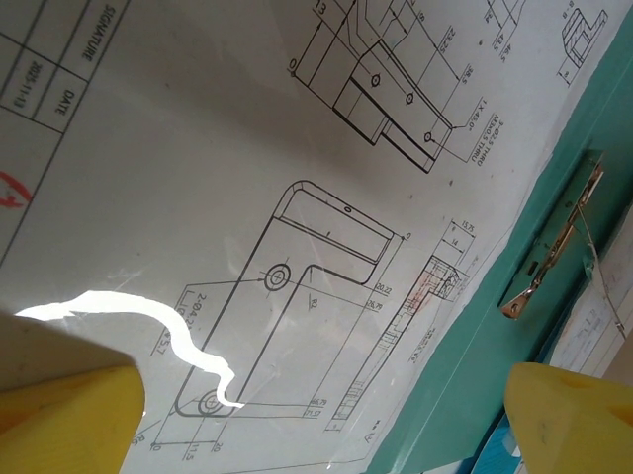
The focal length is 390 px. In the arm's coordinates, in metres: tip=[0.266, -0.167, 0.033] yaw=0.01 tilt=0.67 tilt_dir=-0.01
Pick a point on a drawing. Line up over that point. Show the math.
Drawing: at (298, 257)
Spot straight below the gripper: (267, 329)
Offset right in the picture ≈ 0.010 m
Offset up in the picture ≈ 0.020 m
Picture right, in the arm's axes = (cos(yaw), sin(yaw)) = (cos(0.01), sin(0.01)) = (1.000, 0.010)
Picture up, in the arm's axes = (-sin(yaw), cos(yaw)) = (-0.010, 1.000)
Move = offset right · picture right + offset up · picture up = 0.010 · (1.000, 0.010) + 0.020 · (-0.010, 1.000) = (0.010, 0.020) m
Goal = tip + move = (0.266, -0.167) + (0.010, 0.020) = (0.276, -0.147) m
Distance to move = √(0.010² + 0.020²) = 0.022 m
Already lined up (within 0.02 m)? 0.022 ≥ 0.02, so no
